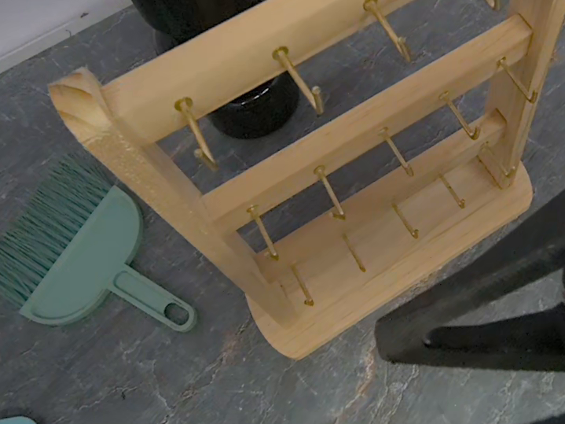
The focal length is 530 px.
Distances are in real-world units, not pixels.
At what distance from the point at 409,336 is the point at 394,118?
156 mm

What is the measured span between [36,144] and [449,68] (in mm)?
431

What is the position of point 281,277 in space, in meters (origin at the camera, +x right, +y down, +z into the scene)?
(0.003, 0.042, 0.371)

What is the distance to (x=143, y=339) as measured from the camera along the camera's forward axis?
46.7 centimetres

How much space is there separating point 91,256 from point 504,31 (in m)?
0.380

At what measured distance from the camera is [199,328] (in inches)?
18.05

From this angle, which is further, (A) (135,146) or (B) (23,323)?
(B) (23,323)

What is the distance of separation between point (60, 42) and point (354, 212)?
0.409 m

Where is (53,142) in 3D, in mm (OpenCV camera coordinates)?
(-208, -62, 568)

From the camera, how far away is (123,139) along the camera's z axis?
20.3 cm

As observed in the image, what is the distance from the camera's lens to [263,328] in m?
0.434

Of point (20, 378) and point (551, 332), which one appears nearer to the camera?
point (551, 332)

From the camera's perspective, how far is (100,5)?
2.056 feet

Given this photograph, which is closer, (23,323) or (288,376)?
(288,376)

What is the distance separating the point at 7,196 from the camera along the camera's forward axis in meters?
0.556

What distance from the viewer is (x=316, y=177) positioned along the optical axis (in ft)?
0.963

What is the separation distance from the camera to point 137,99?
0.665 feet

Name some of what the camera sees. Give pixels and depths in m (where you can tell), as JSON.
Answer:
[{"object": "green hand brush", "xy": [75, 250], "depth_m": 0.506}, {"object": "wooden jewelry display stand", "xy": [337, 110]}]
